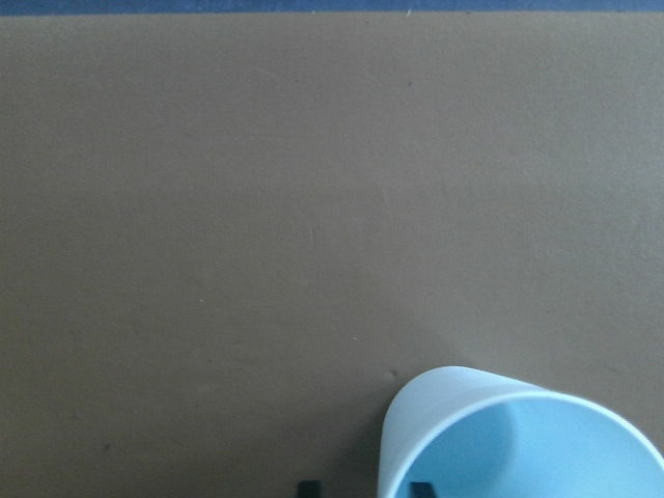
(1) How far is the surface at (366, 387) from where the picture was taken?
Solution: 201 millimetres
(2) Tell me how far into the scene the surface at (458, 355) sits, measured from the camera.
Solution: 202 millimetres
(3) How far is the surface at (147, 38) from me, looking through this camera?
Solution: 208 millimetres
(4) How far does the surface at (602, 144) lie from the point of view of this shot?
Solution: 207 millimetres
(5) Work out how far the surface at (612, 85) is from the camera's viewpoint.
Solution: 209 millimetres
